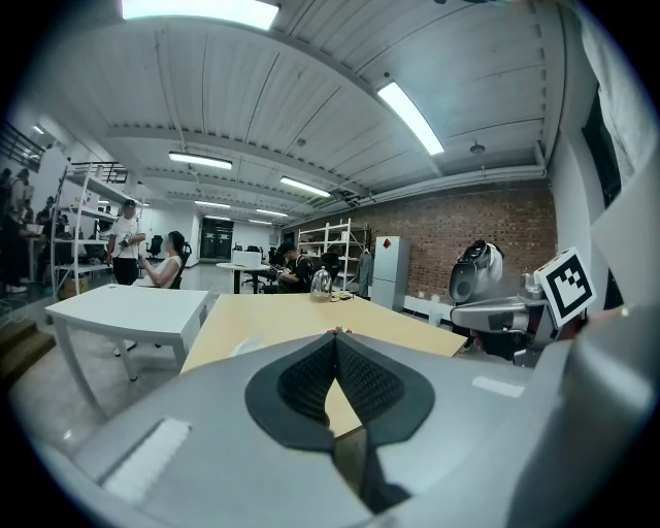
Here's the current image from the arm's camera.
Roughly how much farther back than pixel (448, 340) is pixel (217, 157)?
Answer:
1.78 meters, approximately.
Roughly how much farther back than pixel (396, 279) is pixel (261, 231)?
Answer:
2.34 meters, approximately.
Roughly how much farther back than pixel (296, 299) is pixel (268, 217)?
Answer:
3.99 meters, approximately.
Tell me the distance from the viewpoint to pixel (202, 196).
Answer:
4.02 meters.
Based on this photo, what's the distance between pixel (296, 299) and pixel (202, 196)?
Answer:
Around 5.50 meters.
